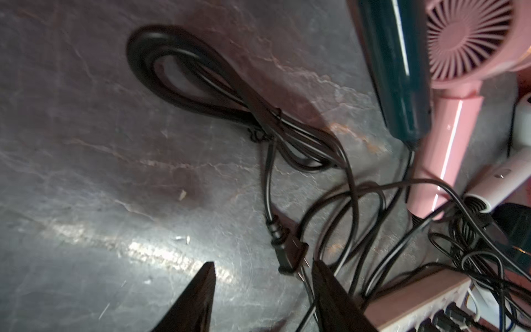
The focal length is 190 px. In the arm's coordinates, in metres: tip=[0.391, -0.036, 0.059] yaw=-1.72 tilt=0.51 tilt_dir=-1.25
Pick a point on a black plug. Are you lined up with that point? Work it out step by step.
Black plug: at (290, 249)
Going straight down, the gripper lands at: (236, 225)
Error right in the image ≈ 0.036 m
Error up in the image ≈ -0.019 m
Image right, in the arm's axes = (cos(yaw), sin(yaw)) = (cos(-1.72), sin(-1.72)) = (-0.149, -0.989)
Image up, in the arm's axes = (-sin(yaw), cos(yaw)) = (0.989, -0.149)
Move = error right * image right + error up * image up = 0.036 * (-0.149, -0.989) + (-0.019) * (0.989, -0.149) = (-0.024, -0.033) m
Goal = tip + move = (0.391, -0.036) + (-0.024, -0.033) = (0.367, -0.069) m
Length of the move = sqrt((-0.024)^2 + (-0.033)^2) = 0.041 m
Lined up (within 0.02 m)? 0.041 >= 0.02, so no
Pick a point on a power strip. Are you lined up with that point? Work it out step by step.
Power strip: at (397, 313)
Going straight down, the gripper lands at: (236, 225)
Error right in the image ≈ 0.195 m
Error up in the image ≈ -0.153 m
Image right, in the arm's axes = (cos(yaw), sin(yaw)) = (cos(-1.72), sin(-1.72)) = (-0.149, -0.989)
Image up, in the arm's axes = (-sin(yaw), cos(yaw)) = (0.989, -0.149)
Move = error right * image right + error up * image up = 0.195 * (-0.149, -0.989) + (-0.153) * (0.989, -0.149) = (-0.180, -0.170) m
Goal = tip + move = (0.391, -0.036) + (-0.180, -0.170) = (0.211, -0.206) m
Length of the move = sqrt((-0.180)^2 + (-0.170)^2) = 0.248 m
Lined up (within 0.02 m)? 0.248 >= 0.02, so no
